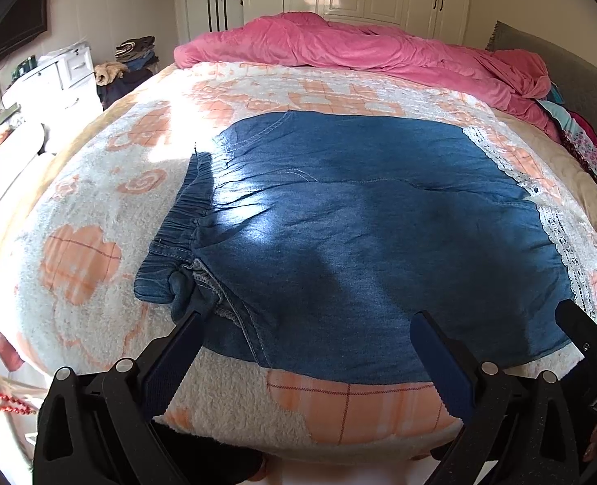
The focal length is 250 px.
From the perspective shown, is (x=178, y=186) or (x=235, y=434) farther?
(x=178, y=186)

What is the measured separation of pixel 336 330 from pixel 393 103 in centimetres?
48.0

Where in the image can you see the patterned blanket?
(81, 214)

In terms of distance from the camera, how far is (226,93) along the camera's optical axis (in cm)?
45.3

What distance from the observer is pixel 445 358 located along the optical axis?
0.069 meters

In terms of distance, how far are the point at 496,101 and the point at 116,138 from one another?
45.48 inches

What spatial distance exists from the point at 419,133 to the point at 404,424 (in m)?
0.389

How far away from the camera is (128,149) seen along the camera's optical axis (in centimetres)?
31.3

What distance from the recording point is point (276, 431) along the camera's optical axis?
0.439ft

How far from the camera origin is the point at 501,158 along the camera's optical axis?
0.335 m

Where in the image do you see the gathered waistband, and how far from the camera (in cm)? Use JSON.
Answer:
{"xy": [175, 230], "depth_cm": 18.4}

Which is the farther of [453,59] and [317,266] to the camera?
[453,59]

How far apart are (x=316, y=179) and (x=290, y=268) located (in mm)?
103

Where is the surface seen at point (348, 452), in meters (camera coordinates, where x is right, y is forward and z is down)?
(0.034, 0.129, 0.148)

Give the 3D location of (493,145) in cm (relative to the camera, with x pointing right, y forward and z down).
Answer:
(39.7, 37.2, -20.2)

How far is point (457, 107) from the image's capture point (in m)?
0.495

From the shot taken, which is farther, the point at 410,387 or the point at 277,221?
the point at 277,221

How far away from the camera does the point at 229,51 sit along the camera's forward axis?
622mm

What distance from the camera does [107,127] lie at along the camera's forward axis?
1.257ft

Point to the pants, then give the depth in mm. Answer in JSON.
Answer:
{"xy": [347, 238], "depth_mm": 199}
